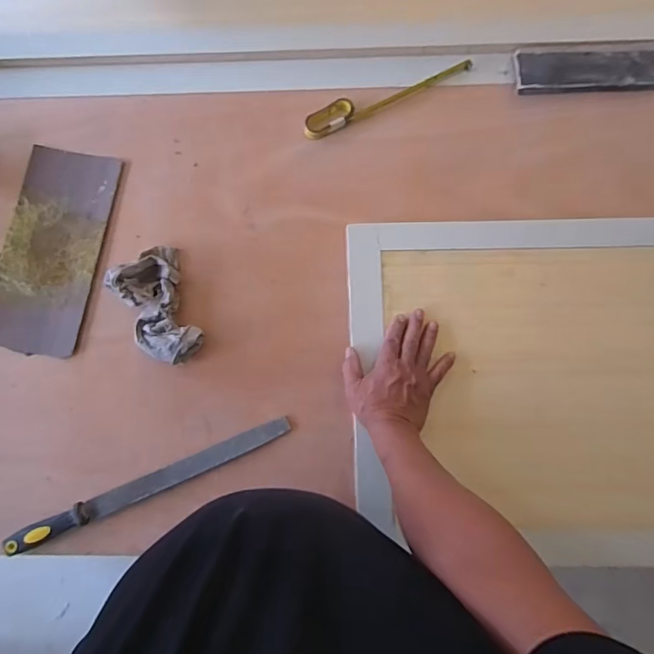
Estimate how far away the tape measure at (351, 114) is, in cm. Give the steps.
Endpoints: (305, 134), (470, 59)
Real span ≈ 28.2 cm
Apparent span = √((470 − 305)² + (134 − 59)²) = 181 px
Focal length ≈ 460 px
Distance from the camera = focal length × real span / apparent span = 460 × 28.2 / 181 = 71.7 cm
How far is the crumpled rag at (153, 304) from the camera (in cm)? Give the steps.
Endpoints: (136, 258), (186, 359)
Real span ≈ 16.3 cm
Apparent span = √((186 − 136)² + (359 − 258)²) = 113 px
Distance from the camera = focal length × real span / apparent span = 460 × 16.3 / 113 = 66.4 cm
